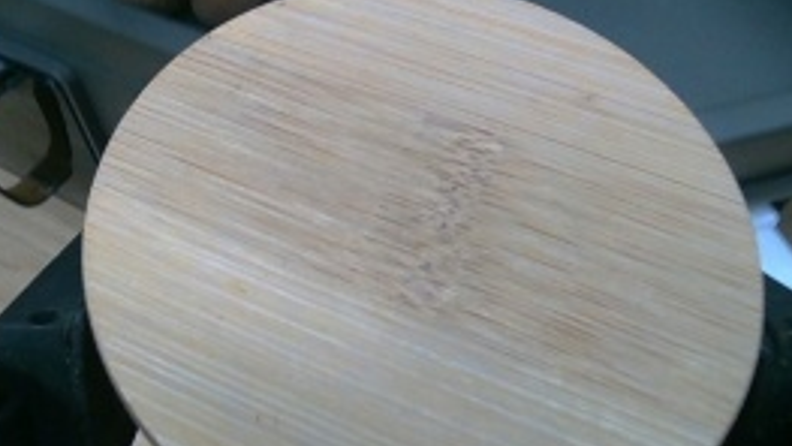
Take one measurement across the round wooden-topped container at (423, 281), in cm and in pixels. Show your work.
Real span ≈ 6.8 cm
Opposite edges: (85, 271), (757, 271)
Span in pixels = 757 - 85 = 672 px
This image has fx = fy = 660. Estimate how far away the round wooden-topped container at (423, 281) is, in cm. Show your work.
Depth = focal length · real span / span in pixels = 660 · 6.8 / 672 = 6.7 cm
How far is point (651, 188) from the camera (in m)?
0.069
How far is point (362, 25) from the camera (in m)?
0.079
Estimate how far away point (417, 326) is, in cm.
6.3
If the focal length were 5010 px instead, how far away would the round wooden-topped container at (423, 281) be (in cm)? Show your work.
Depth = focal length · real span / span in pixels = 5010 · 6.8 / 672 = 50.7 cm
